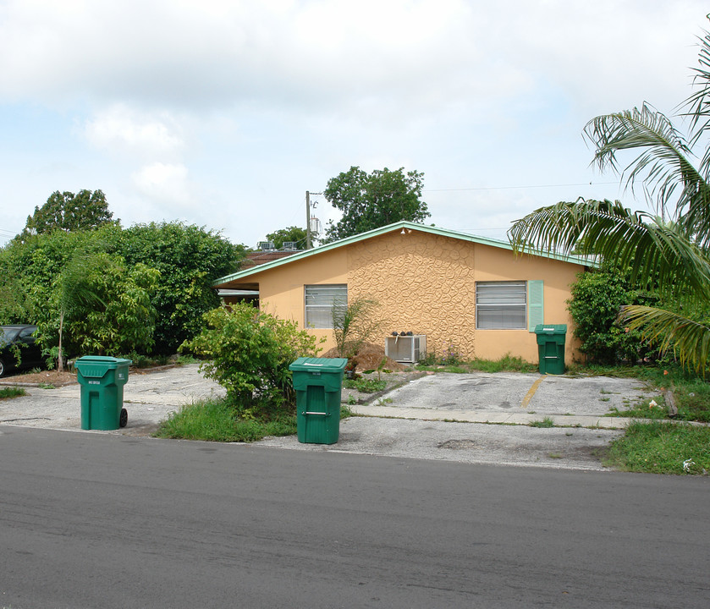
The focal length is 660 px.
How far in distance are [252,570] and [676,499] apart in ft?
14.3

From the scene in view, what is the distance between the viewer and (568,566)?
482 cm

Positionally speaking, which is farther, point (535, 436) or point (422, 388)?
point (422, 388)

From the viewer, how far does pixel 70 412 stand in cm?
1236

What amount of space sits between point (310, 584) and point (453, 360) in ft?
48.7

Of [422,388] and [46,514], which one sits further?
[422,388]

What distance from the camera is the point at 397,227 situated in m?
19.6

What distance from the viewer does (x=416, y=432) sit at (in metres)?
10.3

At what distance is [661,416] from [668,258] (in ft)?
11.8

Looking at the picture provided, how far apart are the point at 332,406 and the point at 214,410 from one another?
222 cm

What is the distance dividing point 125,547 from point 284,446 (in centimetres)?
424

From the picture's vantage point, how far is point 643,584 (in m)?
4.50

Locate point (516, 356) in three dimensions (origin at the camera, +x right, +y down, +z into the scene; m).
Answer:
(4.55, 1.46, 18.50)

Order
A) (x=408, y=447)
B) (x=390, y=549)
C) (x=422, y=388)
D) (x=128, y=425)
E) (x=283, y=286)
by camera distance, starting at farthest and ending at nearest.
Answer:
(x=283, y=286), (x=422, y=388), (x=128, y=425), (x=408, y=447), (x=390, y=549)

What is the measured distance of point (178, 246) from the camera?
70.5 ft

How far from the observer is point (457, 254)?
1931cm

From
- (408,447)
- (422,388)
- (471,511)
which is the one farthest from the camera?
(422,388)

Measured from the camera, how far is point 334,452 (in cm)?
900

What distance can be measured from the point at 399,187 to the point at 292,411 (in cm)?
3912

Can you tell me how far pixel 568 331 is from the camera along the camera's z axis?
17.8 metres

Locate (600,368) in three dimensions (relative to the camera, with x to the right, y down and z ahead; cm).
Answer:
(623, 162, 1670)

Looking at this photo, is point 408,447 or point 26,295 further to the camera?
point 26,295

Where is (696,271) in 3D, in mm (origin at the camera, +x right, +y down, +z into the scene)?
(3989, -380, 7676)
